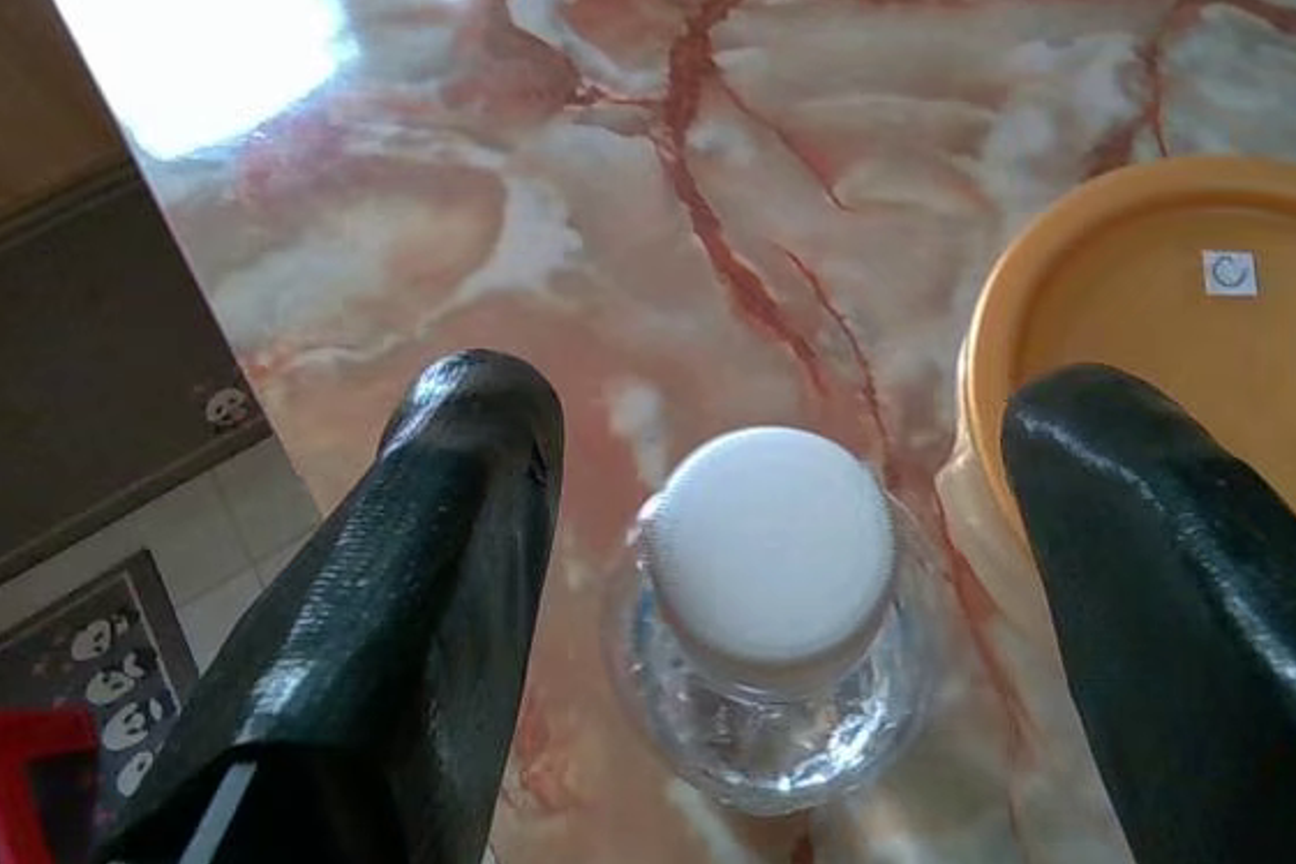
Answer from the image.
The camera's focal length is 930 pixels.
**What would you say the width of the white cap is?
a) 2.5 cm b) 5.3 cm**
a) 2.5 cm

**Camera distance of the white cap?
a) 9.6 cm b) 5.5 cm**
a) 9.6 cm

**Out of the small white sticker and the bottle, which one is the farther away?
a) the small white sticker b) the bottle**
a) the small white sticker

